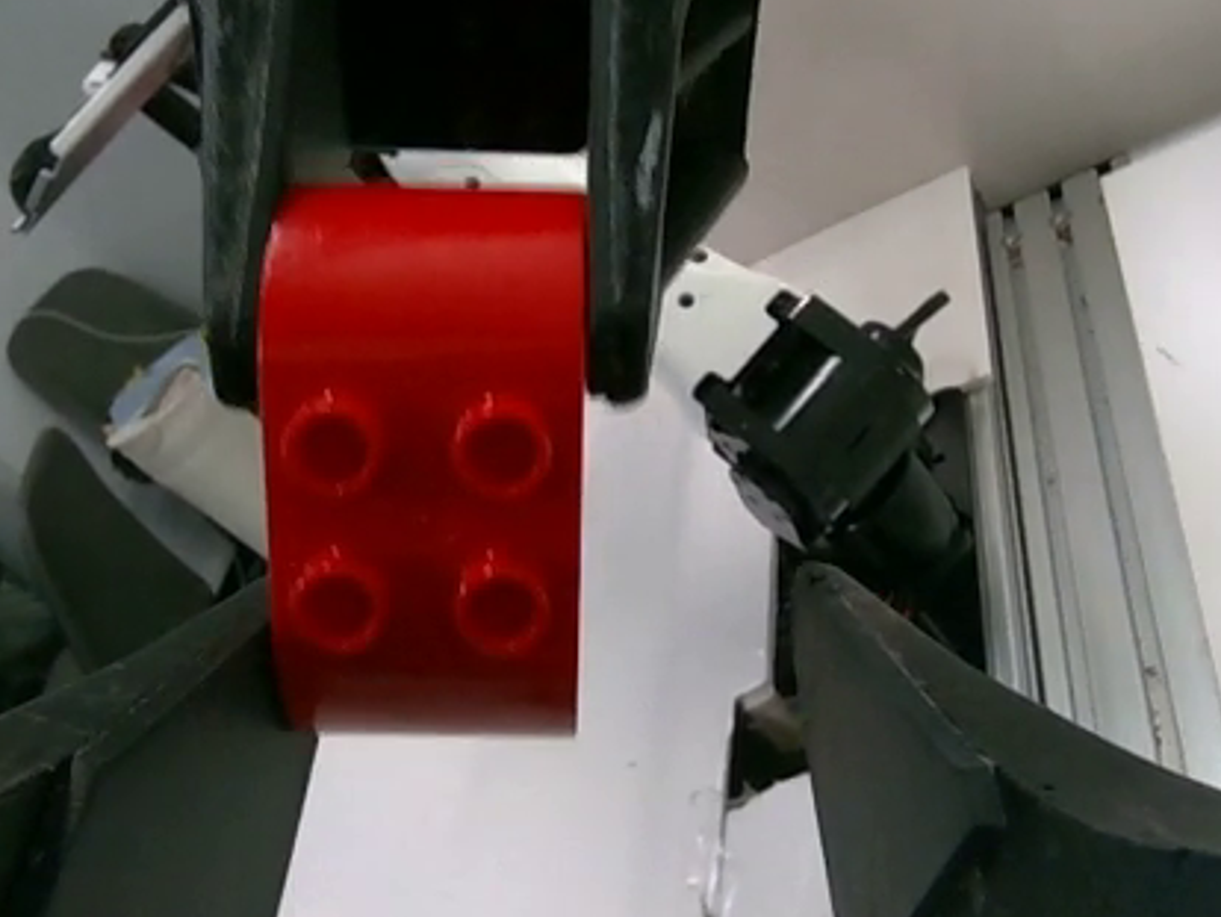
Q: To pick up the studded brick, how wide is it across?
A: Approx. 30 mm.
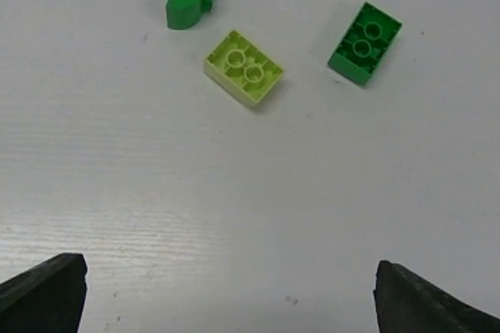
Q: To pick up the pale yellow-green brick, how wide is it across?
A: Approx. 48 mm.
